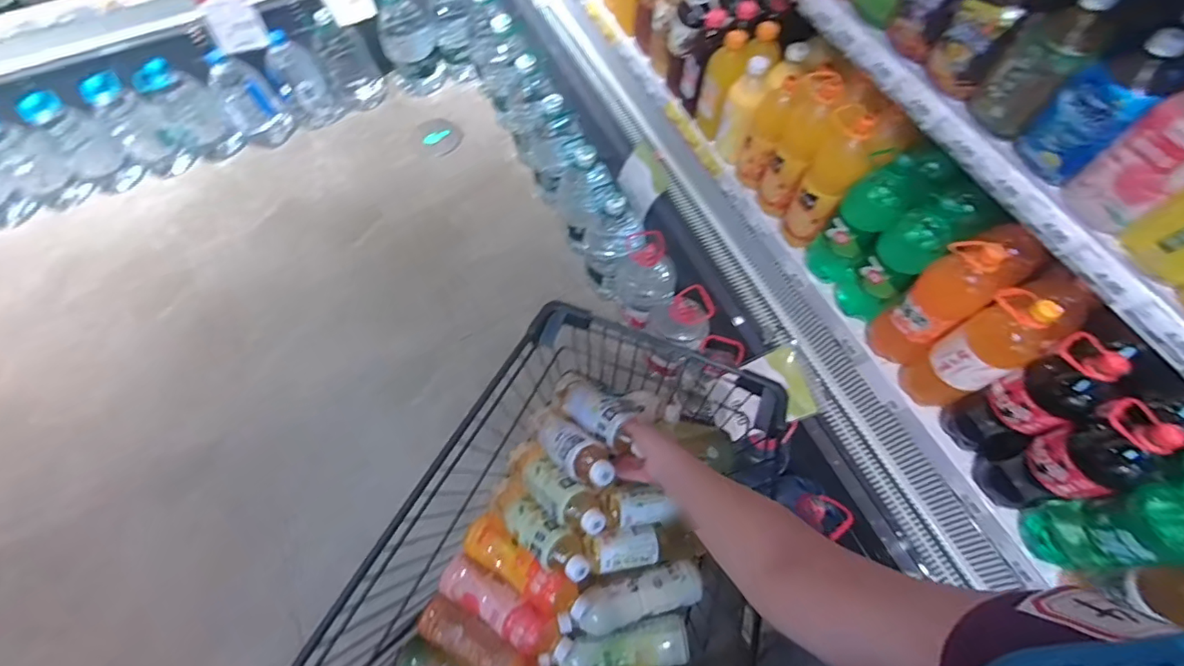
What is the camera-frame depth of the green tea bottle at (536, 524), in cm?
78.5
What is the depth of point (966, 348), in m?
0.870
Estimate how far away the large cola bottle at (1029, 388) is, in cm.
86.8
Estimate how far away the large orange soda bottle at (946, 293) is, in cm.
95.4
